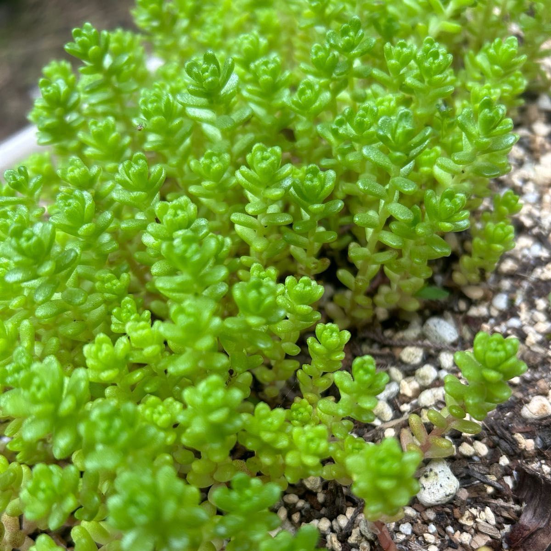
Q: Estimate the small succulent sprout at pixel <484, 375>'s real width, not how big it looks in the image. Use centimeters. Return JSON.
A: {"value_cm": 1.0}
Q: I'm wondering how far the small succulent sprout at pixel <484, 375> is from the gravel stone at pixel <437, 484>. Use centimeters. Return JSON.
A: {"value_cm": 2.4}
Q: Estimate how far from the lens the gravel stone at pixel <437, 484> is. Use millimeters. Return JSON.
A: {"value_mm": 132}
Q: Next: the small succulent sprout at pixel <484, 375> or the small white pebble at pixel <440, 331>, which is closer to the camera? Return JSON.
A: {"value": "small succulent sprout"}
